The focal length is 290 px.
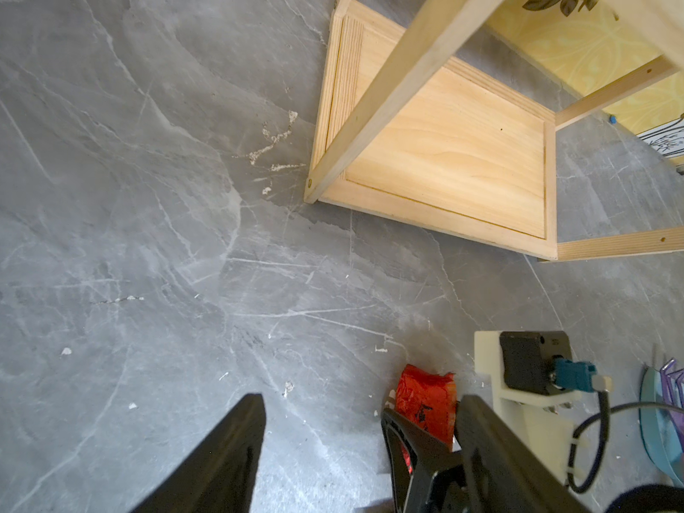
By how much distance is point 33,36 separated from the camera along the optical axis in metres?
0.195

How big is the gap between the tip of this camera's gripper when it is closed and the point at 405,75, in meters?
0.109

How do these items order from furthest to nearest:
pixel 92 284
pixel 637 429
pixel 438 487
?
pixel 637 429 > pixel 92 284 > pixel 438 487

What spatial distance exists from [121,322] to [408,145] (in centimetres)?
26.1

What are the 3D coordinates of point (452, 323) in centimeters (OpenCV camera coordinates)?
(11.6, 6.4, 29.2)

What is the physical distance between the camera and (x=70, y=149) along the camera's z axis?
0.197 m

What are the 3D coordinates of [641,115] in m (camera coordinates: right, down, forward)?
(0.526, -0.232, 0.467)

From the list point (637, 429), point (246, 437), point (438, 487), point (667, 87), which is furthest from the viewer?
point (667, 87)

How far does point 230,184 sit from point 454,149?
0.720ft

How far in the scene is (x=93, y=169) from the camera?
0.657 feet

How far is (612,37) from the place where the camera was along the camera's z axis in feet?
1.191

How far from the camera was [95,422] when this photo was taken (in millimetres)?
190

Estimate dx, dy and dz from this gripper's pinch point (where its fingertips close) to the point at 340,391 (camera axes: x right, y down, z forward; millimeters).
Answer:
(-6, 58, 148)

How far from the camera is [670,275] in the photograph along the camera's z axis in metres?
0.464

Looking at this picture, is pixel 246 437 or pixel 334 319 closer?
pixel 246 437

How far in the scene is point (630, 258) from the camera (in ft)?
1.394

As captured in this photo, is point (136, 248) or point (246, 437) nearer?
point (246, 437)

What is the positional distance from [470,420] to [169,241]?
0.698 feet

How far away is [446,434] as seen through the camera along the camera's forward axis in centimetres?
24.6

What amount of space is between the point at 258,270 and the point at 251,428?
15.1 cm

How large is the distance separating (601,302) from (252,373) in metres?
0.465

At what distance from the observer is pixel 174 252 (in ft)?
0.696

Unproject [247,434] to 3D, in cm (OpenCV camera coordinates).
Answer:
(-2.7, 4.9, 8.7)

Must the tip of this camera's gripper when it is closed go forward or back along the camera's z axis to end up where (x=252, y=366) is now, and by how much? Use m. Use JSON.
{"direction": "forward", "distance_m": 0.127}

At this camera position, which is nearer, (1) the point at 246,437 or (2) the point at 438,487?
(1) the point at 246,437

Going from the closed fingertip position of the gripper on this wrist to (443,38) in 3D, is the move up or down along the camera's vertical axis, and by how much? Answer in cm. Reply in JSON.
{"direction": "up", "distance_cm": 10.8}

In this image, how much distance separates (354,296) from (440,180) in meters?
0.138
